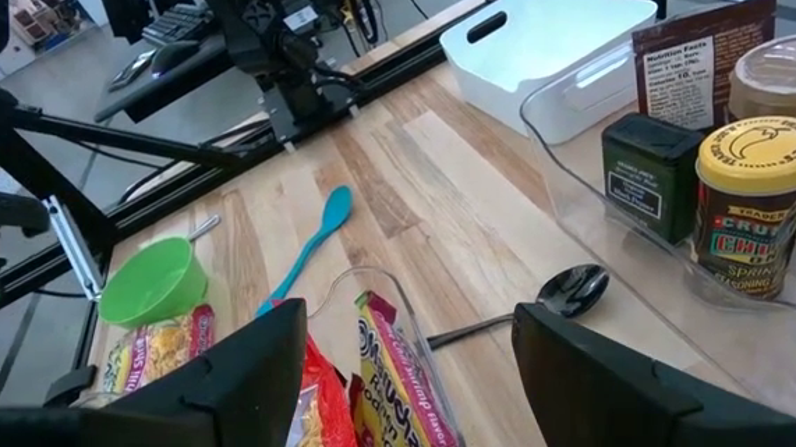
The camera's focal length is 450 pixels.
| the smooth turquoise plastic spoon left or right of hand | left |
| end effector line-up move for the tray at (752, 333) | right: 22.0 cm, down: 9.1 cm |
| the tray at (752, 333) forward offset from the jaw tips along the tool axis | 13.9 cm |
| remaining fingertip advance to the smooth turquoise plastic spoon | 39.6 cm |
